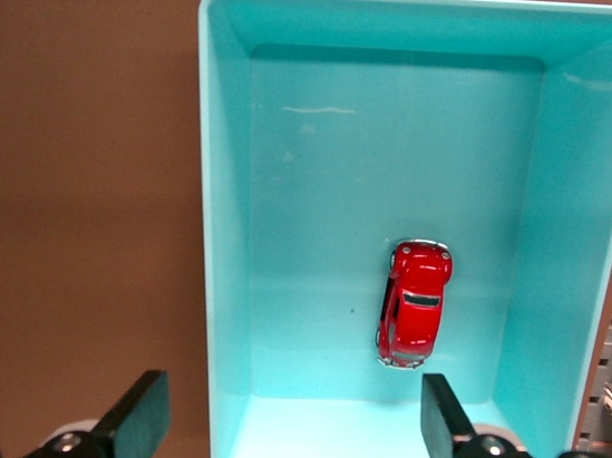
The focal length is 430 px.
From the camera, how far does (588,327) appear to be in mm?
261

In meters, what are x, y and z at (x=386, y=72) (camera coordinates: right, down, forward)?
(0.061, -0.119, 0.323)

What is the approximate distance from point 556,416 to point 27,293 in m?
0.432

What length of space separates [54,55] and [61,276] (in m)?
0.179

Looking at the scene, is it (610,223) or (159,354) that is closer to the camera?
(610,223)

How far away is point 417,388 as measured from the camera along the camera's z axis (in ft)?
1.272

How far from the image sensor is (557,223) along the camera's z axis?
0.298 metres

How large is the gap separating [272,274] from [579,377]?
232 millimetres

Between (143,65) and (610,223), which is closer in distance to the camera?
(610,223)

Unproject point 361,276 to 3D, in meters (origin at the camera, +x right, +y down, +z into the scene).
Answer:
(0.047, 0.040, 0.363)

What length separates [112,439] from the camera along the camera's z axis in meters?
0.115

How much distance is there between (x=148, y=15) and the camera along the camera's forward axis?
12.73 inches

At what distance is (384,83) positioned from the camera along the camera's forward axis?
1.068ft

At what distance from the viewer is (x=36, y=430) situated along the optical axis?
0.414 m

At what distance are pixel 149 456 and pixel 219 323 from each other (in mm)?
128

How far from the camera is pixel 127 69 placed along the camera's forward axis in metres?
0.333

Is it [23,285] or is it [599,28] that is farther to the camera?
[23,285]

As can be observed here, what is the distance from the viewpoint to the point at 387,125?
0.333m

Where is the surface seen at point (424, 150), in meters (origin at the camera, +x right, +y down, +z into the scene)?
(0.094, -0.062, 0.337)

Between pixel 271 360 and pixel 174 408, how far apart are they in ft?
0.342

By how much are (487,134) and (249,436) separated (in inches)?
12.10
